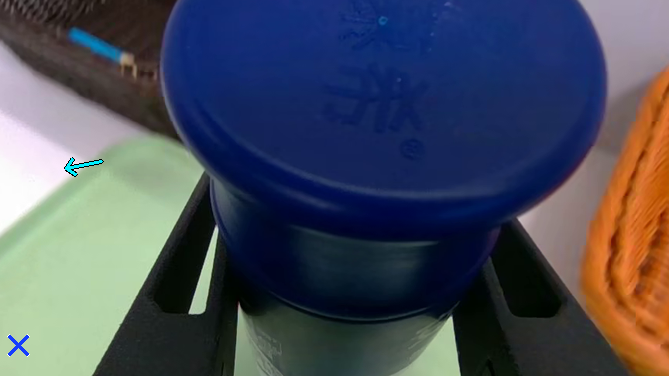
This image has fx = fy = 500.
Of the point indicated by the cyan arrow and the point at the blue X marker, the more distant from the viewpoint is the point indicated by the cyan arrow.
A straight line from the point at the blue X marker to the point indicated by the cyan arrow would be 6 inches long.
